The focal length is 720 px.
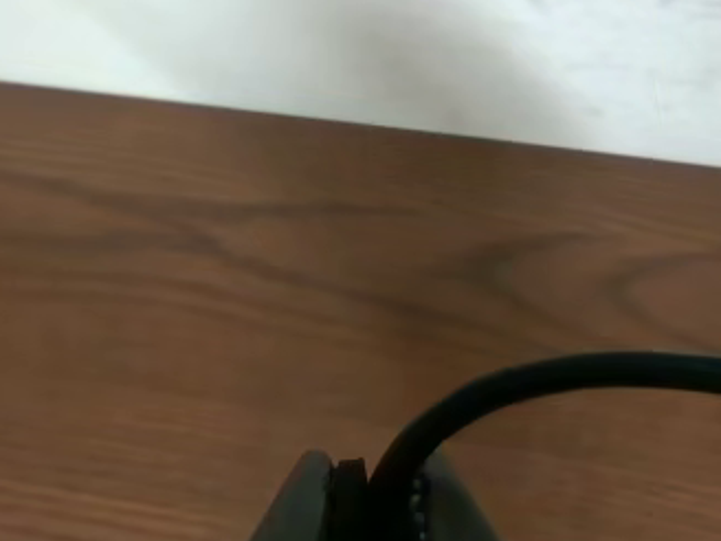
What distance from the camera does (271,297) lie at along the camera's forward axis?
457mm

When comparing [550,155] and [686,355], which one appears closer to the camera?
[686,355]

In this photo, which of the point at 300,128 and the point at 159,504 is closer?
the point at 159,504

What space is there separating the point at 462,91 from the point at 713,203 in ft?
0.61

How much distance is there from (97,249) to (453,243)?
0.23 m

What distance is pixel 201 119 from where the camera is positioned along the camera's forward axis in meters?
0.52

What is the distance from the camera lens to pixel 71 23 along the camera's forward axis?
18.29 inches

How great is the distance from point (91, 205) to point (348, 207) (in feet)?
0.58

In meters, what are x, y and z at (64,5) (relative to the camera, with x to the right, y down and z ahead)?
(-0.188, -0.169, 0.450)

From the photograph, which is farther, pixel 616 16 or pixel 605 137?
pixel 605 137

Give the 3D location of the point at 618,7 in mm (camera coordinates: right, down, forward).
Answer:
(139, -142, 375)

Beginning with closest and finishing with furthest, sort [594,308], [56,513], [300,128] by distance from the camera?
[56,513]
[594,308]
[300,128]

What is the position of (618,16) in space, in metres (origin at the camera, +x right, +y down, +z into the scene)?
(0.141, -0.139, 0.380)

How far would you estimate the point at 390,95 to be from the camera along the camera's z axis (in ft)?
1.56

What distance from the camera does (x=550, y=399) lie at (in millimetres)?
424

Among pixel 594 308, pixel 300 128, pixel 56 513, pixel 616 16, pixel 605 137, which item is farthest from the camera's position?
pixel 300 128

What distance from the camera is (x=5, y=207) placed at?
491mm

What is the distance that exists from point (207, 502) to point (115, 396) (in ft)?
0.28

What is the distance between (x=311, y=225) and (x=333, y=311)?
0.06m

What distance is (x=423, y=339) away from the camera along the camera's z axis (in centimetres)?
44.2

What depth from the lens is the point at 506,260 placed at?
18.21 inches

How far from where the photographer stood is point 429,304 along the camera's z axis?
452 millimetres

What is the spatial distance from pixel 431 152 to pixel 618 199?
0.13m
